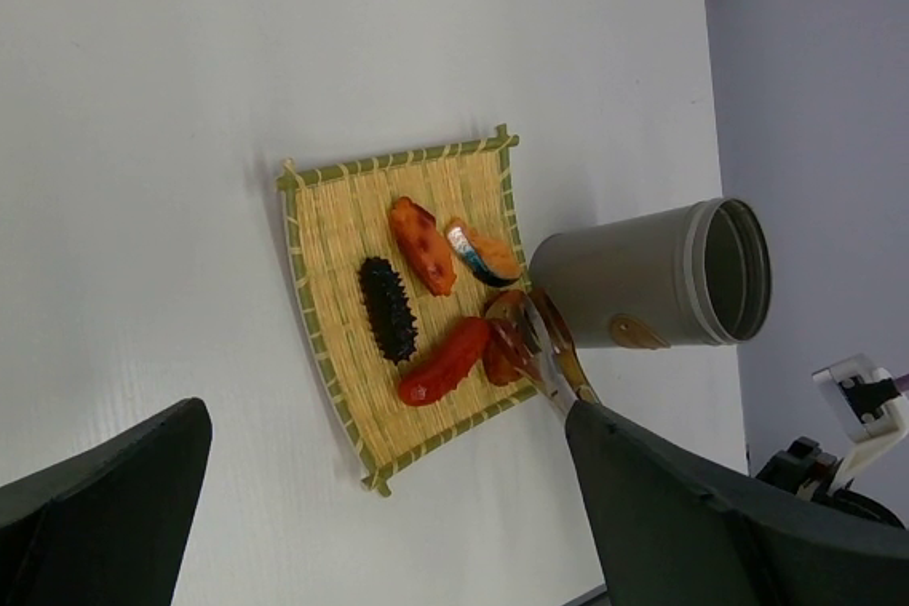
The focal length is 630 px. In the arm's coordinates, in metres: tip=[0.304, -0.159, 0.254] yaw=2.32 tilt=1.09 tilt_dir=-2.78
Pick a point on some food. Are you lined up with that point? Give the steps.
Food: at (424, 248)
Going straight down, the gripper lands at: (136, 401)
Gap right in the image ≈ 0.180 m
Gap up in the image ≈ 0.108 m
Image right, in the arm's axes = (cos(yaw), sin(yaw)) = (cos(2.32), sin(2.32)) = (-0.681, 0.732)
Image up, in the arm's axes = (-sin(yaw), cos(yaw)) = (-0.732, -0.681)
Move = gap right × image right + gap up × image up = 0.180 × (-0.681, 0.732) + 0.108 × (-0.732, -0.681) = (-0.202, 0.058) m
Goal = tip + move = (0.304, -0.159) + (-0.202, 0.058) = (0.102, -0.101) m
Distance to move = √((-0.202)² + 0.058²) = 0.210 m
Lined up (within 0.02 m)? 0.210 ≥ 0.02, so no
